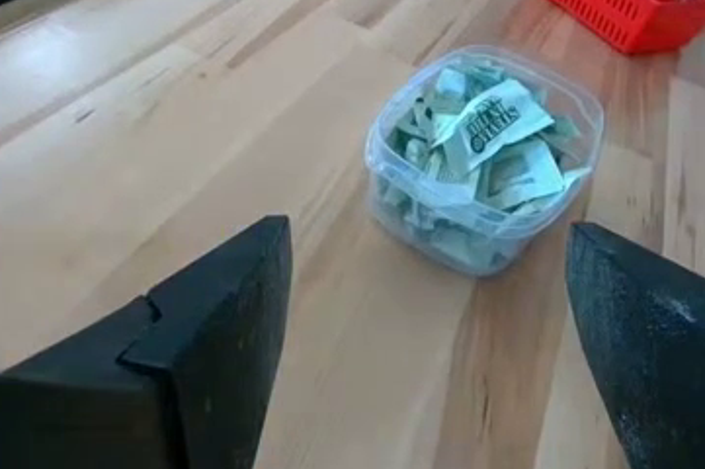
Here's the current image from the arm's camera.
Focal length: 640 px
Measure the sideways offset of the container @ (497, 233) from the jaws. Close to 4.0 cm to the right.
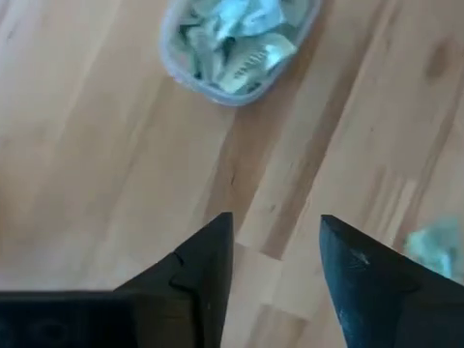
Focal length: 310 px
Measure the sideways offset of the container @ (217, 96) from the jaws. Close to 3.9 cm to the left.
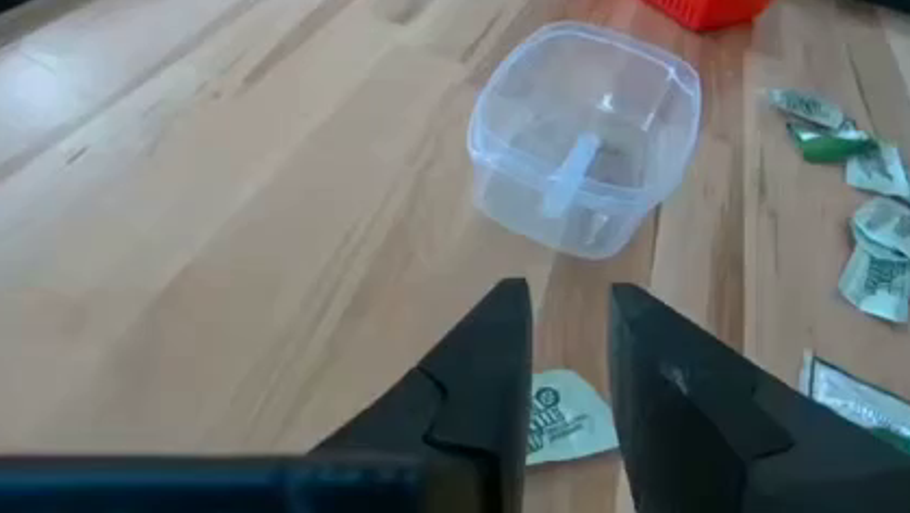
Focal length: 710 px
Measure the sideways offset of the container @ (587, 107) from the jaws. Close to 3.3 cm to the right.
